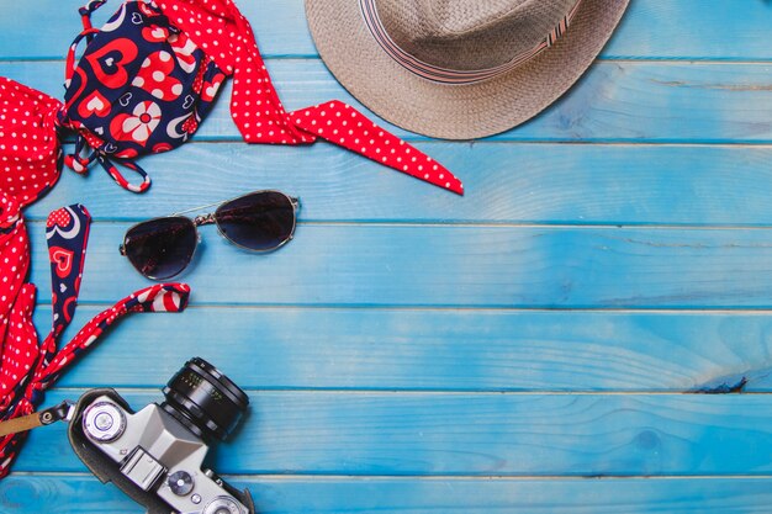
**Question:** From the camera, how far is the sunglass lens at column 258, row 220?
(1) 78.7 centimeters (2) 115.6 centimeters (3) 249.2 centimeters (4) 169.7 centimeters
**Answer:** (1) 78.7 centimeters

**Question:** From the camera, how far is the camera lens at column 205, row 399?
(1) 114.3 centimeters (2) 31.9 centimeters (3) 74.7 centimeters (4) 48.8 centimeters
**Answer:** (3) 74.7 centimeters

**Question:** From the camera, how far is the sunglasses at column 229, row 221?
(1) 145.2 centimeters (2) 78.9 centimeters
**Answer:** (2) 78.9 centimeters

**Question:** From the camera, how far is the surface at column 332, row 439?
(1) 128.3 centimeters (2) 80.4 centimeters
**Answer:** (2) 80.4 centimeters

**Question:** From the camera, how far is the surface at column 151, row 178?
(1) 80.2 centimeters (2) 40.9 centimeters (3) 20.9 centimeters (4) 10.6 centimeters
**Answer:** (1) 80.2 centimeters

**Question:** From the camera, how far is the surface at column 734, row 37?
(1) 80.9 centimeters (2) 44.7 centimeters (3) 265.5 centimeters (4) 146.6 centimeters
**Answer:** (1) 80.9 centimeters

